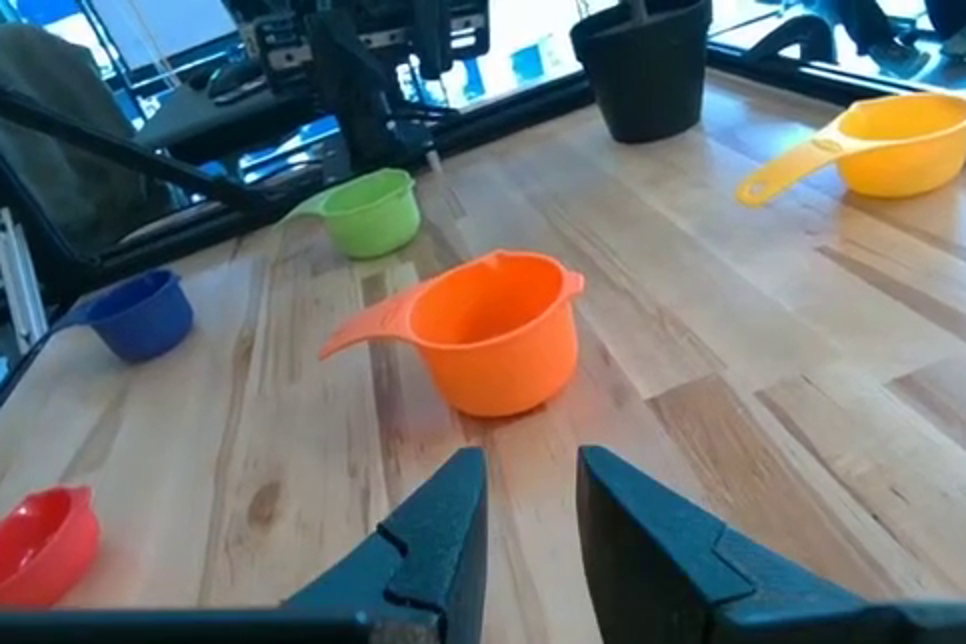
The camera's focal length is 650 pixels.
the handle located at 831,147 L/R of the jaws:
right
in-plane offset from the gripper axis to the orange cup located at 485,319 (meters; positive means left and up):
(+0.006, -0.052)
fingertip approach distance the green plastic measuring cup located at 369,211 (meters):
0.431
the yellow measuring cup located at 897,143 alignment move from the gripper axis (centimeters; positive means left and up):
(-22.3, +4.4)
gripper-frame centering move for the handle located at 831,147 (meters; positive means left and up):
(-0.197, +0.041)
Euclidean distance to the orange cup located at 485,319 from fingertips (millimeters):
266
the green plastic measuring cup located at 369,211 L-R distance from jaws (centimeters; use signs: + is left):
+9.7
